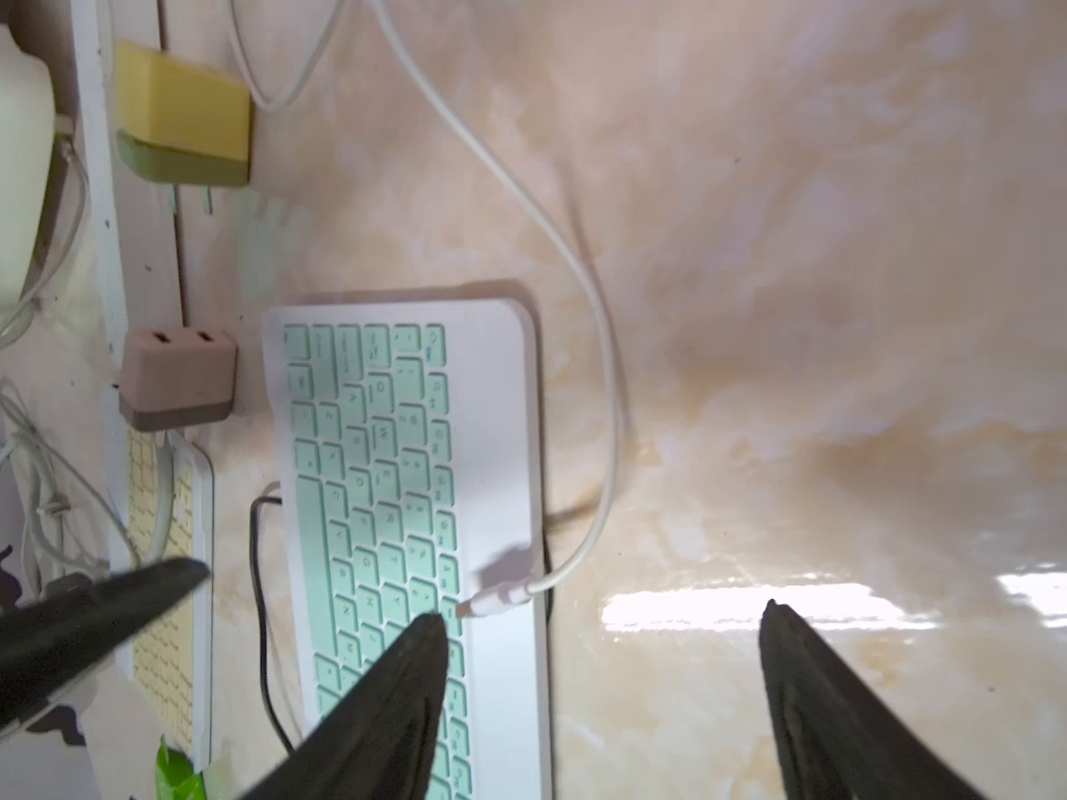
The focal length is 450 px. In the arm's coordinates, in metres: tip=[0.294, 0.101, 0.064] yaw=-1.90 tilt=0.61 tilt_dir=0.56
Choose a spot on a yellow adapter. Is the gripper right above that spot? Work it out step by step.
Yellow adapter: pixel (180, 122)
Spot straight below the gripper: (685, 537)
Offset right in the picture ≈ -0.220 m
Offset up in the picture ≈ 0.144 m
Picture right, in the arm's axes = (cos(yaw), sin(yaw)) = (cos(-1.90), sin(-1.90)) = (-0.323, -0.946)
Picture up, in the arm's axes = (-sin(yaw), cos(yaw)) = (0.946, -0.323)
Move = offset right × picture right + offset up × picture up = -0.220 × (-0.323, -0.946) + 0.144 × (0.946, -0.323) = (0.207, 0.162) m
Goal = tip + move = (0.294, 0.101) + (0.207, 0.162) = (0.501, 0.263) m
Distance to move = √(0.207² + 0.162²) = 0.263 m
Lined up (within 0.02 m)? 0.263 ≥ 0.02, so no
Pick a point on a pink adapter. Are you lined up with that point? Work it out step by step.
Pink adapter: pixel (176, 378)
Spot straight below the gripper: (685, 537)
Offset right in the picture ≈ -0.260 m
Offset up in the picture ≈ 0.035 m
Picture right, in the arm's axes = (cos(yaw), sin(yaw)) = (cos(-1.90), sin(-1.90)) = (-0.323, -0.946)
Picture up, in the arm's axes = (-sin(yaw), cos(yaw)) = (0.946, -0.323)
Move = offset right × picture right + offset up × picture up = -0.260 × (-0.323, -0.946) + 0.035 × (0.946, -0.323) = (0.117, 0.235) m
Goal = tip + move = (0.294, 0.101) + (0.117, 0.235) = (0.411, 0.336) m
Distance to move = √(0.117² + 0.235²) = 0.263 m
Lined up (within 0.02 m)? 0.263 ≥ 0.02, so no
